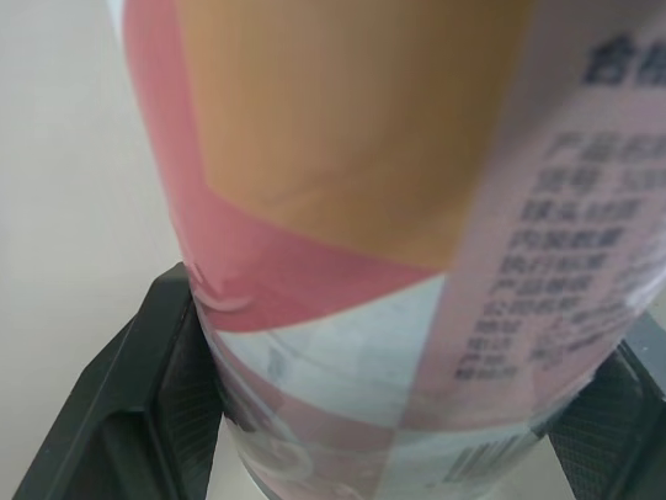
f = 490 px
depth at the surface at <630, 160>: 0.04 m
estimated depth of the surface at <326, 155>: 0.04 m
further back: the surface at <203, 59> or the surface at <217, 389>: The surface at <217, 389>
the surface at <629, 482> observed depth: 0.06 m
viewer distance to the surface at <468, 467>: 0.06 m
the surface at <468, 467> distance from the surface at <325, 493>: 0.02 m
